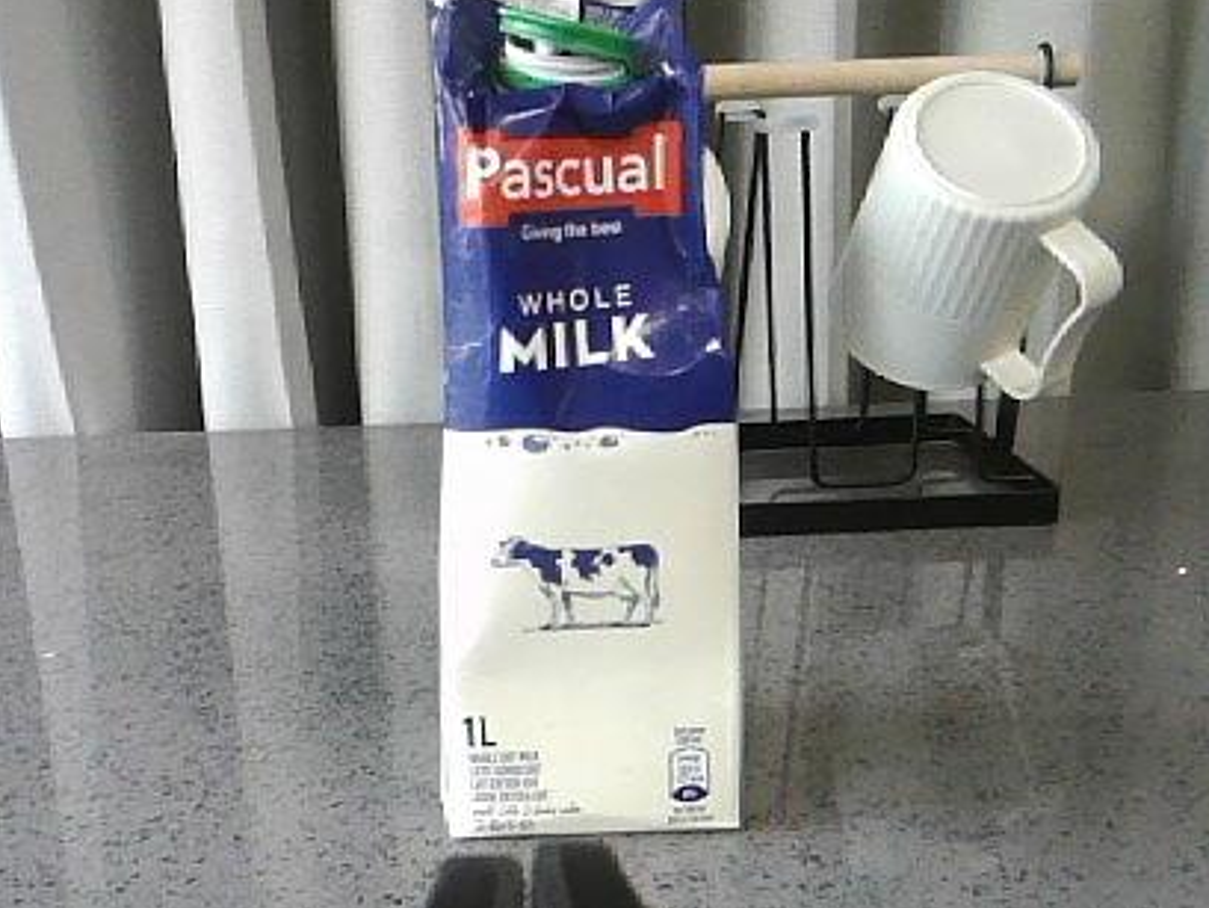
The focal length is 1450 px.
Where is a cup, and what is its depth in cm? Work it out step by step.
Location: (965, 238)
Endpoints: (943, 385), (1042, 87)
Size in pixels = √((1042 − 943)² + (385 − 87)²) = 314 px
True size ≈ 11.2 cm
Distance = focal length × true size / size in pixels = 1450 × 11.2 / 314 = 51.7 cm
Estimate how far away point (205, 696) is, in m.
0.45
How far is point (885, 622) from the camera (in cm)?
48.9
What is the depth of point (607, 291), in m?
0.32
